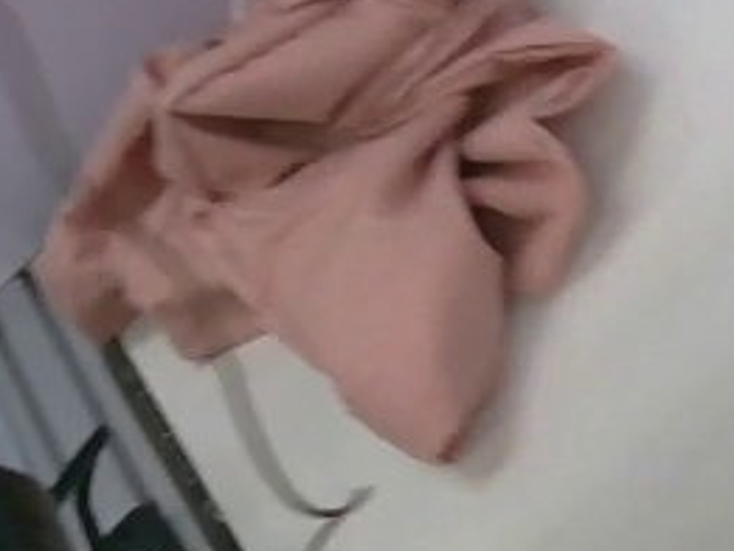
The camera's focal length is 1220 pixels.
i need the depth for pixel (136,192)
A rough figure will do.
60 centimetres
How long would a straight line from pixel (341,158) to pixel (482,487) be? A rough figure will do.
16 centimetres
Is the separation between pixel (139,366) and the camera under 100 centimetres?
yes
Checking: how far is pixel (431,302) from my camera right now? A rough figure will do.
45 centimetres
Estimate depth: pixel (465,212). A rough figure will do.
46 centimetres
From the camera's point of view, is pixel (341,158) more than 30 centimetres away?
yes
